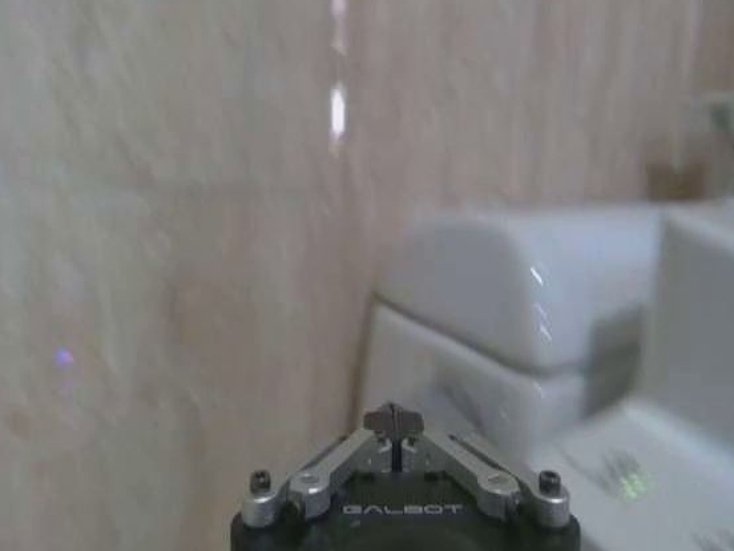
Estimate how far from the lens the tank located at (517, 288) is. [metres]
0.225 metres.
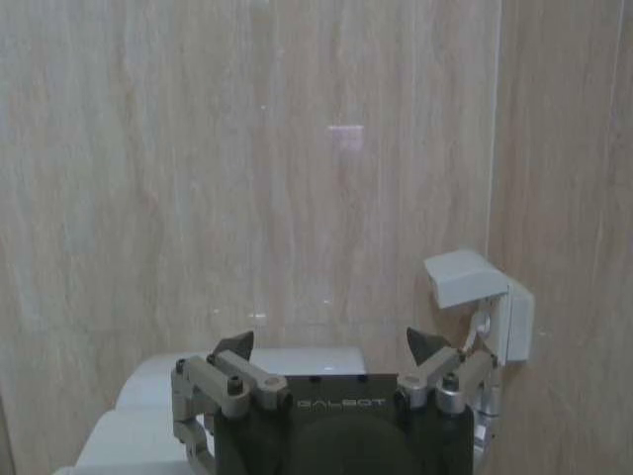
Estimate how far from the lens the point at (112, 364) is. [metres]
0.696 metres.
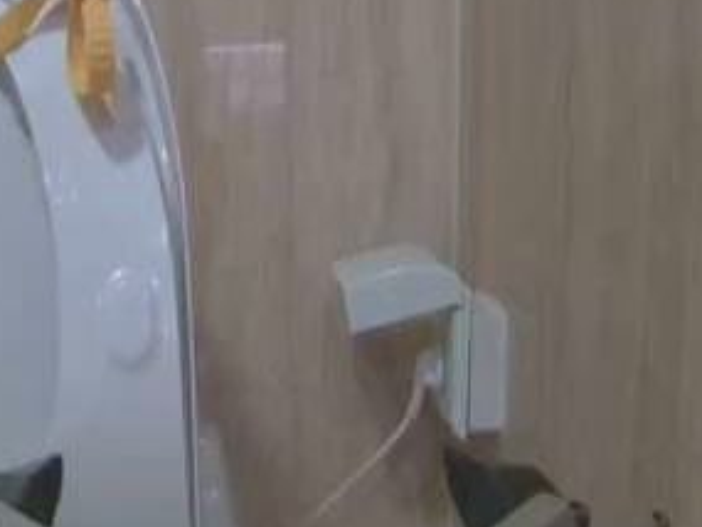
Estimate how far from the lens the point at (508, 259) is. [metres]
0.787 metres.
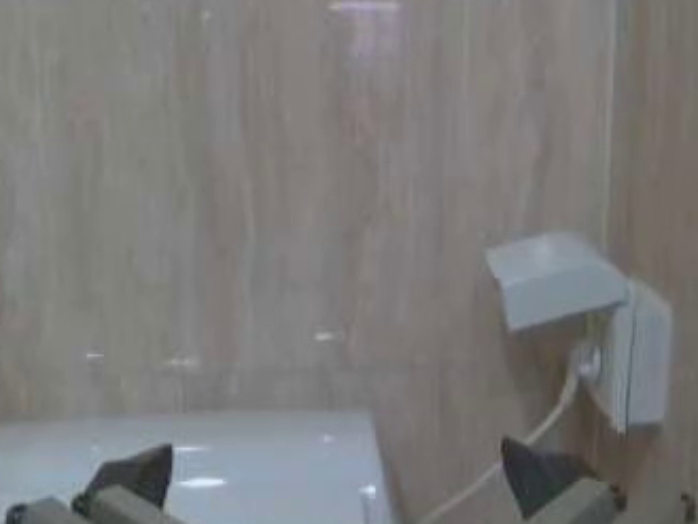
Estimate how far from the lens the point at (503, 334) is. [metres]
0.803 metres.
